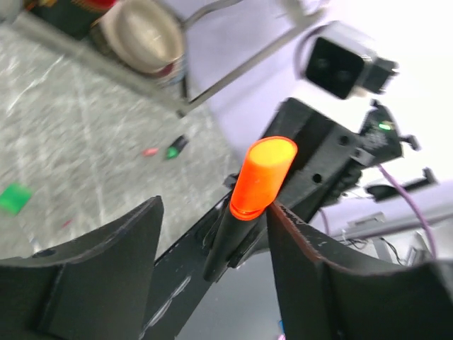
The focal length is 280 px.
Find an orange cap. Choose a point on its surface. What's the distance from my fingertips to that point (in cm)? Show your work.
Where the fingertips would meet: at (214, 204), depth ≈ 14.9 cm
Orange cap: at (270, 157), depth ≈ 11.6 cm
Forward = object depth - fingertip depth = 11.6 - 14.9 = -3.3 cm
Right of the fingertips ≈ 2.5 cm
Down from the fingertips ≈ -2.4 cm
Straight-line distance = √(forward² + right² + down²) = √((-3.3)² + 2.5² + (-2.4)²) = 4.8 cm
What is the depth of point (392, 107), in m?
0.699
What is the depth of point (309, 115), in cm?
20.4
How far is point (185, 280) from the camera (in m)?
0.520
